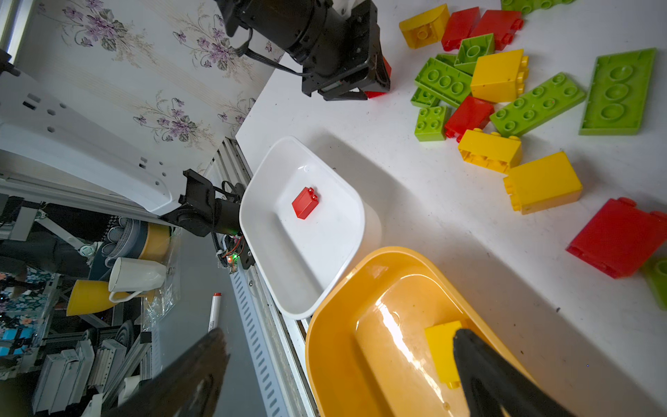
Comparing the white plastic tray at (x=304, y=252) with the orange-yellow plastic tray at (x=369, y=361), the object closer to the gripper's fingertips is the orange-yellow plastic tray.
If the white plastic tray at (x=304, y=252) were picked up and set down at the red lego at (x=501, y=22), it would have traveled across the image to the right.
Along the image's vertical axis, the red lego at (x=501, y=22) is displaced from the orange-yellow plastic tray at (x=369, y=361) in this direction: up.
